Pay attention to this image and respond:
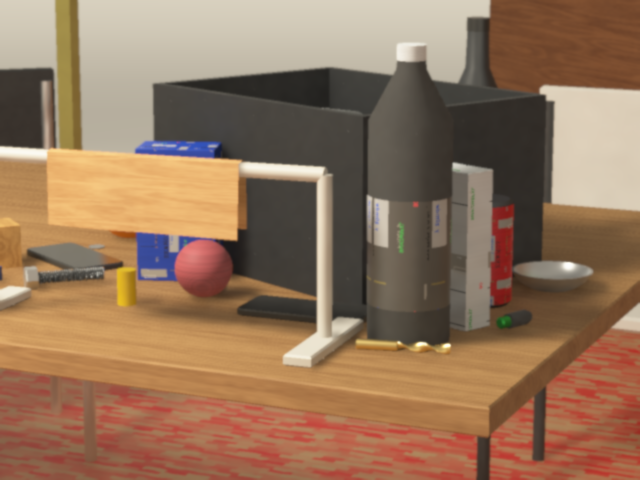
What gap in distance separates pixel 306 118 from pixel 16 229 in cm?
41.9

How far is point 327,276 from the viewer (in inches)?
69.48

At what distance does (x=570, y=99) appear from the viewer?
3.712 metres

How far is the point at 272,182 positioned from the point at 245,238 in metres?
0.092

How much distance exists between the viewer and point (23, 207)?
2533 millimetres

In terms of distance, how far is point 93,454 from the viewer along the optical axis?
3883 millimetres

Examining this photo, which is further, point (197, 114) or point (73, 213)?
point (197, 114)

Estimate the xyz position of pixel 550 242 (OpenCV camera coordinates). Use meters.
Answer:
(0.308, 0.003, 2.297)

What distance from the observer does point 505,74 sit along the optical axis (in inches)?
273.26

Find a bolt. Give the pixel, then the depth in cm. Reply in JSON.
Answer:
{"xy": [59, 276], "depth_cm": 203.9}

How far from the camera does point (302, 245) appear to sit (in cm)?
200.5

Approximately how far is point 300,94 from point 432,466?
169.7cm

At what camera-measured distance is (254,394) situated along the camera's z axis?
1.689 metres

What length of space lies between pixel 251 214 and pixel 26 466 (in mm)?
1951

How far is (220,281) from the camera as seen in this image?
1973 millimetres

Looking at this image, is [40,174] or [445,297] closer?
[445,297]

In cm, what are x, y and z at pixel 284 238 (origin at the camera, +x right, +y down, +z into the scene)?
(-4.2, -0.2, 202.9)

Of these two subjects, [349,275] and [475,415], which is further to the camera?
[349,275]
